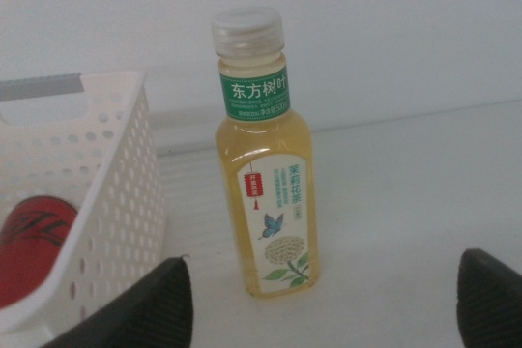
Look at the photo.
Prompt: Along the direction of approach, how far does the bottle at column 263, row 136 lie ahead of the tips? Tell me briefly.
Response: Still 0.153m.

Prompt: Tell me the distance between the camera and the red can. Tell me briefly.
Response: 0.345m from the camera.

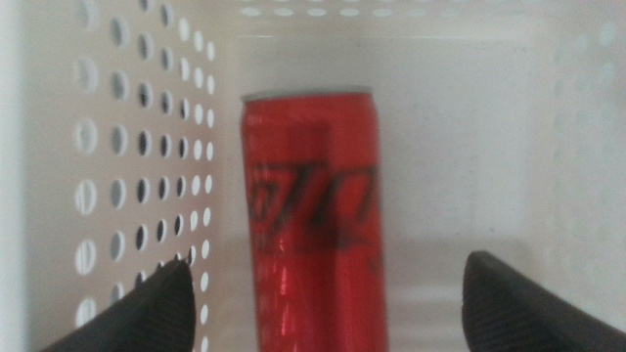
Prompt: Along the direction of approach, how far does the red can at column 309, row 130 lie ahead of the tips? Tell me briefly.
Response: Still 0.068m.

